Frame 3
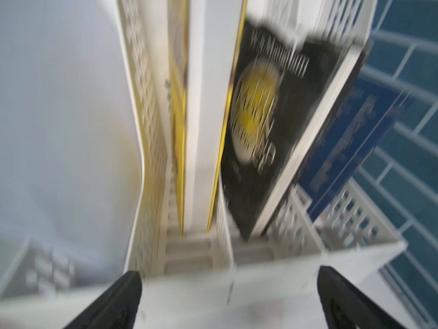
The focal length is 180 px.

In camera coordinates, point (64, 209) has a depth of 11cm.
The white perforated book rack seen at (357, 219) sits 21cm from the camera.
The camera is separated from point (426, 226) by 22cm.
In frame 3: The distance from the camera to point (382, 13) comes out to 26cm.
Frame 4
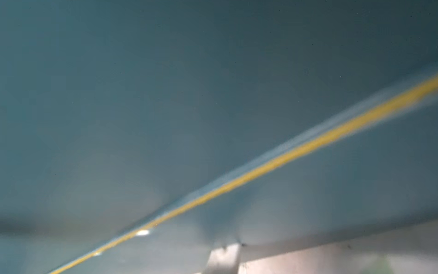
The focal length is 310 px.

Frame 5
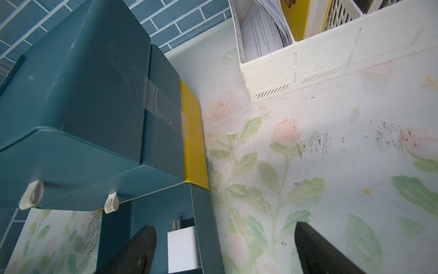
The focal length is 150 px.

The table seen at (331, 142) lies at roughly 24cm from the camera.
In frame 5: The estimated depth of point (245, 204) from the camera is 25cm.
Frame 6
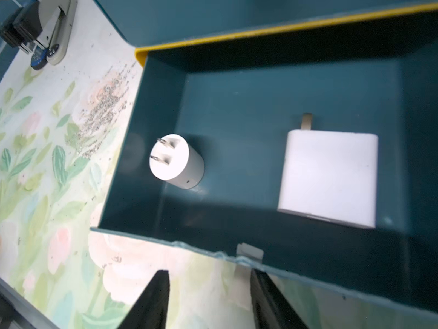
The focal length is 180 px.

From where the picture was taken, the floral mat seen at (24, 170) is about 24cm away.
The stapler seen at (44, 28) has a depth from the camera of 30cm.
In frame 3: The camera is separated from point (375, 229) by 19cm.
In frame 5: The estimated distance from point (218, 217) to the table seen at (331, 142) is 21cm.
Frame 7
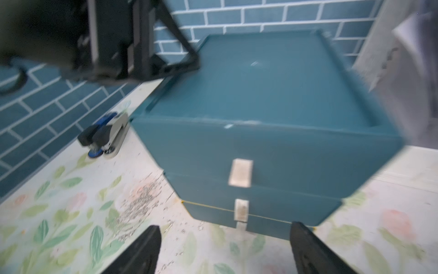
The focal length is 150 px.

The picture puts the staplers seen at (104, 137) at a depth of 39cm.
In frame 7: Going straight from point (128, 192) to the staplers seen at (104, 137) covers 16cm.
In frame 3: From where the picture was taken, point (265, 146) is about 19cm away.
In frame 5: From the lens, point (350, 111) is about 24cm away.
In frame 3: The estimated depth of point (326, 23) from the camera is 22cm.
